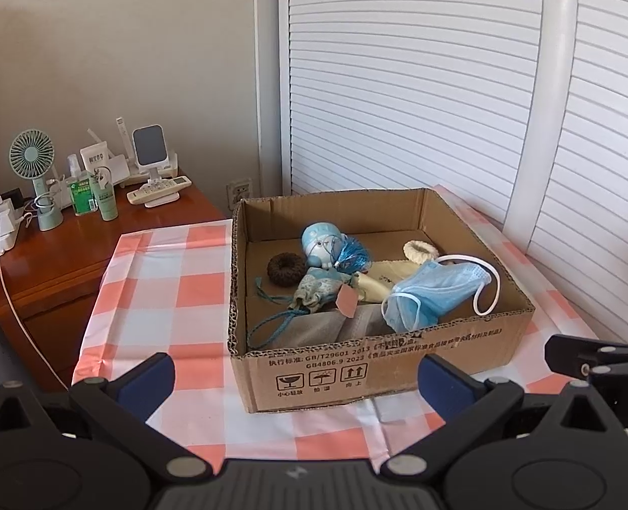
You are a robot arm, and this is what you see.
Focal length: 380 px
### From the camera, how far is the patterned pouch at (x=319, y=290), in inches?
approximately 14.0 inches

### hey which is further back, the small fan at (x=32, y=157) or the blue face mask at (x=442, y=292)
the small fan

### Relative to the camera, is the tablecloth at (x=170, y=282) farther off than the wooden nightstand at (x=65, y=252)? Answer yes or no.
no

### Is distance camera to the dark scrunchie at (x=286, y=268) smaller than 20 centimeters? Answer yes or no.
no

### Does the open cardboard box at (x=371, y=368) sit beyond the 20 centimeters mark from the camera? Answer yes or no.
yes

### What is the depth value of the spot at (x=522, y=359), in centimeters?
approximately 32.5 centimeters

